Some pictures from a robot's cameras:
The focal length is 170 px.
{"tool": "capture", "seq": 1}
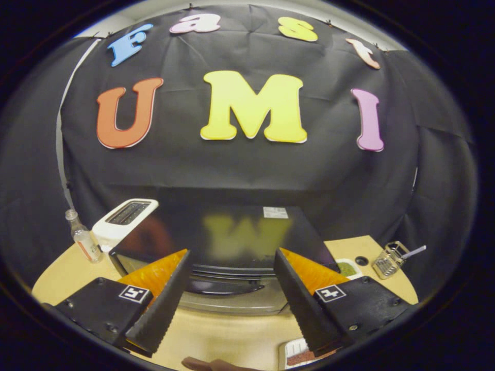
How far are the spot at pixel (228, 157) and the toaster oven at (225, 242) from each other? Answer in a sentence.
I get 35.2 centimeters.

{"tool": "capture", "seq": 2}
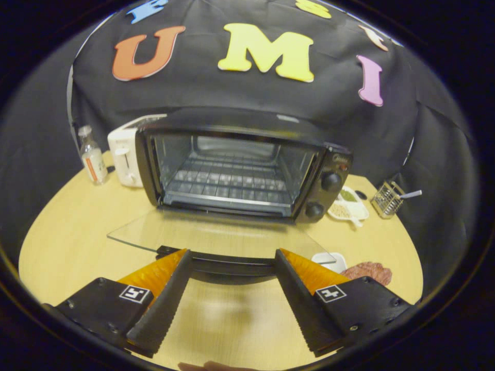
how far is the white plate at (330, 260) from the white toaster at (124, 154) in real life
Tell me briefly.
46.9 centimeters or so.

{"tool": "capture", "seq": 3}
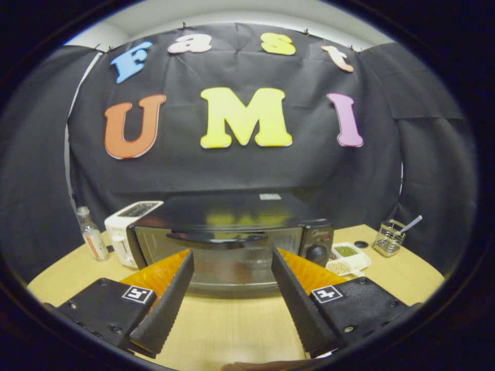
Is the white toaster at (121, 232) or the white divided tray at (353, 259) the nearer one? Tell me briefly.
Closer: the white toaster

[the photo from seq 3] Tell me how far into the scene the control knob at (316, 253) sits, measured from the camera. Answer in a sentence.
The depth is 22.6 centimeters.

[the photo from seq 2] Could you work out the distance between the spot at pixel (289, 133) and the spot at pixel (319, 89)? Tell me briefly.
46.9 centimeters

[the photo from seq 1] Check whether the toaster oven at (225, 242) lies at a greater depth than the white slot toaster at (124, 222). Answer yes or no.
no

